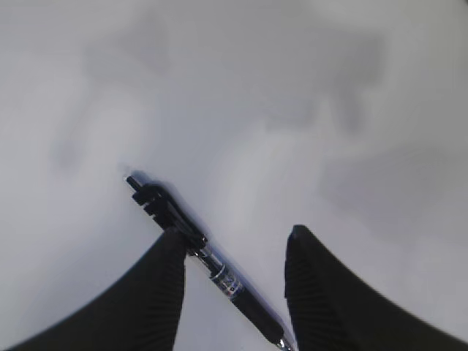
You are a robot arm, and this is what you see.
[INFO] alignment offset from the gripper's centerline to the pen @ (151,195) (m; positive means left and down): [0.044, 0.027]
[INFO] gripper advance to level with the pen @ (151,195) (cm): 7.7
